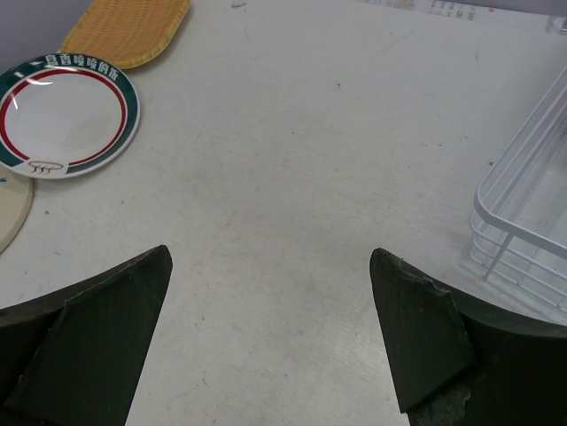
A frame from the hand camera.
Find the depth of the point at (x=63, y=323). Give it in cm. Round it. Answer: About 8 cm.
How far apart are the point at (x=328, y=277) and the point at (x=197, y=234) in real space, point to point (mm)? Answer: approx 153 mm
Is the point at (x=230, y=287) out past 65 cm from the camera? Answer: Nope
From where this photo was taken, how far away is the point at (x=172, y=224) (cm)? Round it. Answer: I'd estimate 40 cm.
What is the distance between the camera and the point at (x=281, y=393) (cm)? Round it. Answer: About 30 cm.
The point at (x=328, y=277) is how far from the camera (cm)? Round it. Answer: About 34 cm.
